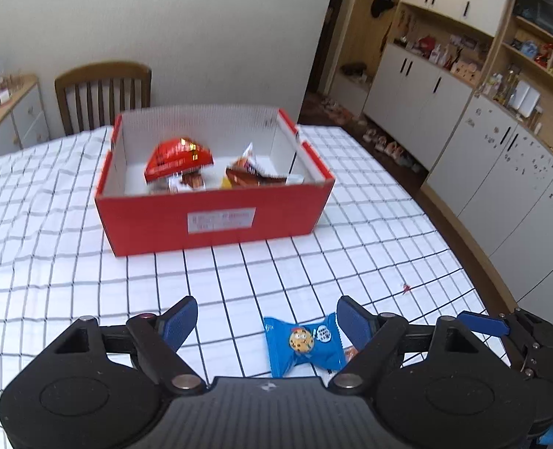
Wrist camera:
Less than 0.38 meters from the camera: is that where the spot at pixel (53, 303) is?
Yes.
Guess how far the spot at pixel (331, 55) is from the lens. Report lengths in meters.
It's about 2.597 meters away.
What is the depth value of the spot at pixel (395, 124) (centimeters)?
I'd estimate 212.4 centimeters.
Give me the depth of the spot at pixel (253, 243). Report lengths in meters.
Its depth is about 0.367 meters.
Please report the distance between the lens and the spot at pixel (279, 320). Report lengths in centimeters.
The camera is 27.0 centimeters from the spot at pixel (279, 320).
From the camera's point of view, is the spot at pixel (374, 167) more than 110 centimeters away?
No.
